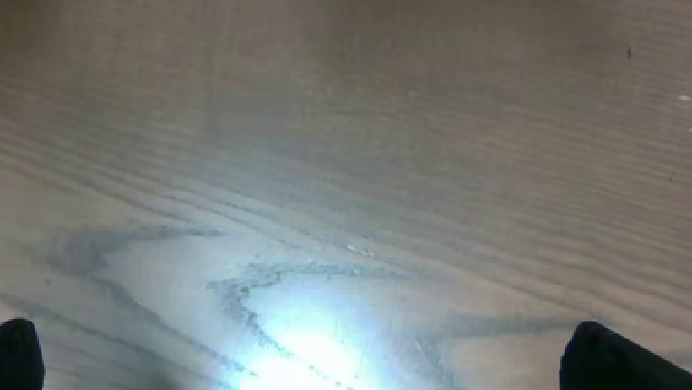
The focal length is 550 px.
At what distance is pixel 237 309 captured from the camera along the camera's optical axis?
1.026ft

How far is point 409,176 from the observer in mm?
305

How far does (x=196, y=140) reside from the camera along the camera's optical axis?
30.0cm

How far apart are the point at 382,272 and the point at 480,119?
10.0 cm

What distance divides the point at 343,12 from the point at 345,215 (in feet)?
0.363

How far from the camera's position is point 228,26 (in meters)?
0.292

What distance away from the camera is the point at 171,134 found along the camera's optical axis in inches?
11.76

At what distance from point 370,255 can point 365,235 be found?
0.012m

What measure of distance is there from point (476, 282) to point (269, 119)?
0.479 ft

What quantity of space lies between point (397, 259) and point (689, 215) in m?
0.158

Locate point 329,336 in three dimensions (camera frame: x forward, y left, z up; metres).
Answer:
(0.316, 0.010, -0.080)

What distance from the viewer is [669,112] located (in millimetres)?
304

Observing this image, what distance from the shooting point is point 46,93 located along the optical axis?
294 mm

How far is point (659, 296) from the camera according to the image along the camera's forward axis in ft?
1.041

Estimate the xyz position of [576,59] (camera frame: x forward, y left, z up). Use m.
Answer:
(0.299, -0.122, 0.072)

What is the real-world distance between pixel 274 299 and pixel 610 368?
0.789 ft

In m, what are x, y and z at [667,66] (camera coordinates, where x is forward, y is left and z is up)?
(0.301, -0.170, 0.069)

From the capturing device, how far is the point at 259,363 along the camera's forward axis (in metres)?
0.317
